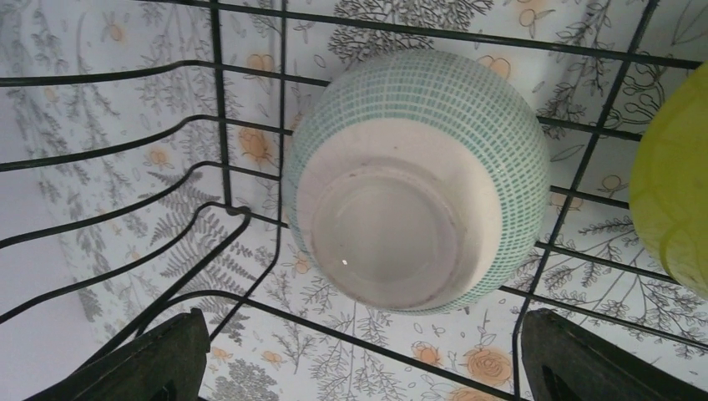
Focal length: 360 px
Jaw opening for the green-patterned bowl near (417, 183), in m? ~0.090 metres
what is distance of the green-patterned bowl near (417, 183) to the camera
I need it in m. ~0.102 metres
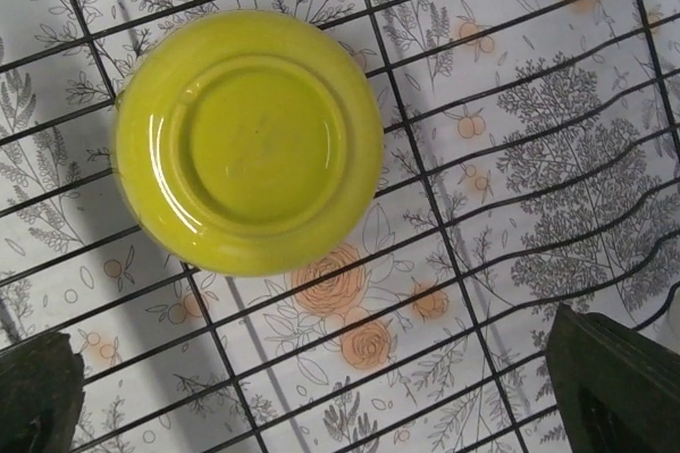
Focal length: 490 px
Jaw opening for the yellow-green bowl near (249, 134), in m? ~0.092 metres
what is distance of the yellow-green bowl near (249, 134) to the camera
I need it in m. ~0.161 metres
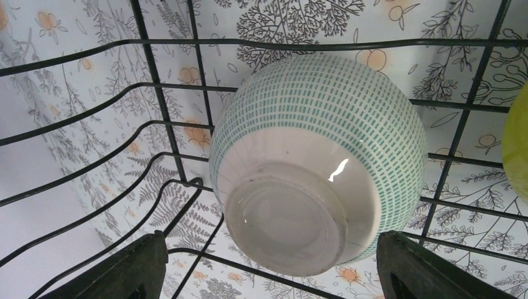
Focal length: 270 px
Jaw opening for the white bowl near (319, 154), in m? ~0.096 metres
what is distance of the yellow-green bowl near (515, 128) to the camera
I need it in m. ~0.101 metres
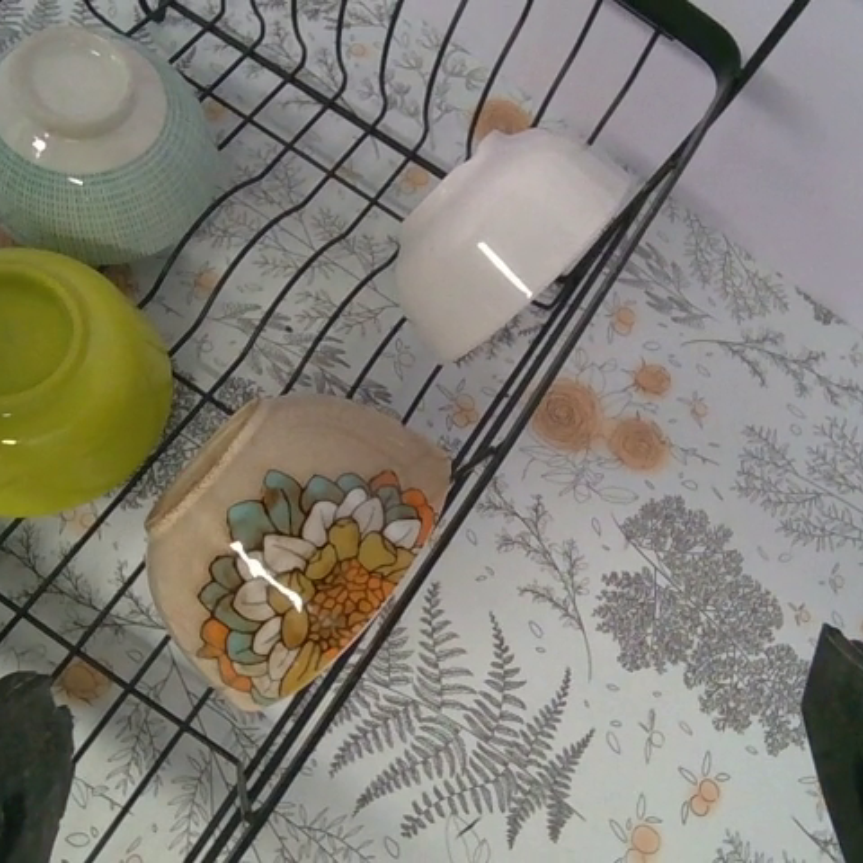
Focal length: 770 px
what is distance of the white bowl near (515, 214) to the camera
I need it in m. ~0.287 metres
